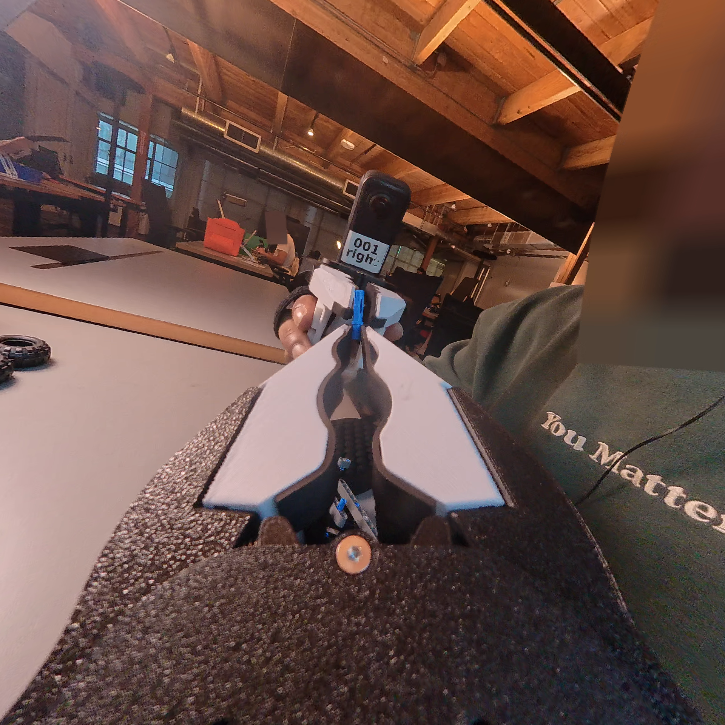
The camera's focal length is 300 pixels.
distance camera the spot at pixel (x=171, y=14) In camera coordinates, the spot at pixel (x=171, y=14) has a depth of 3.00 metres.
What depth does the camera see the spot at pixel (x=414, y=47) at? Seen from the camera, the spot at pixel (x=414, y=47) lies at a depth of 3.21 metres.
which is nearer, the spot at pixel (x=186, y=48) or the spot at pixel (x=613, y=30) Looking at the spot at pixel (x=186, y=48) and the spot at pixel (x=613, y=30), the camera sits closer to the spot at pixel (x=613, y=30).
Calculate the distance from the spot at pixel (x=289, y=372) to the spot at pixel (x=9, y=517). Taking depth into account, the spot at pixel (x=289, y=372) and the spot at pixel (x=9, y=517) are 0.27 metres apart.
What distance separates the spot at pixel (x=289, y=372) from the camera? Looking through the camera, the spot at pixel (x=289, y=372) is about 0.10 metres away.
